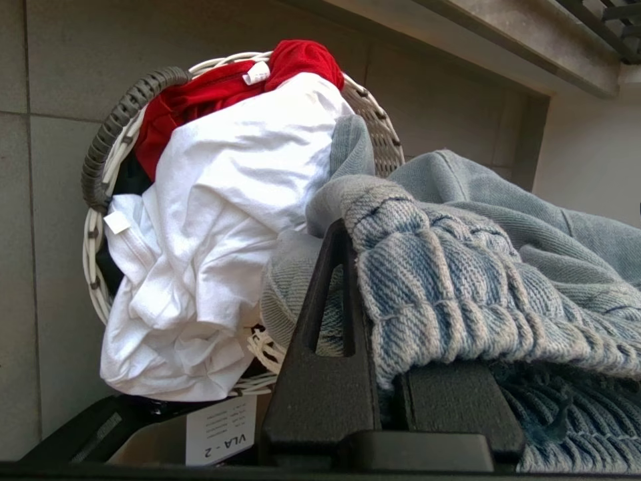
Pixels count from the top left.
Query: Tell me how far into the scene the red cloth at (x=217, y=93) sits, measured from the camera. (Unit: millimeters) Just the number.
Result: 355
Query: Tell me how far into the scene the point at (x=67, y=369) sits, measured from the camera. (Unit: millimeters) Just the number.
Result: 688
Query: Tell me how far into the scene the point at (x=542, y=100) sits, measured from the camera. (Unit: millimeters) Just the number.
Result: 1349
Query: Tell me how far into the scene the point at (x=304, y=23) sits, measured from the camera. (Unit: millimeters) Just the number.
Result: 812
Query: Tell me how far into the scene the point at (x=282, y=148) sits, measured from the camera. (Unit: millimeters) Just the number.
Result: 355
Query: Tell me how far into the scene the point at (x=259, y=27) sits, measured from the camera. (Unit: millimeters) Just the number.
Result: 760
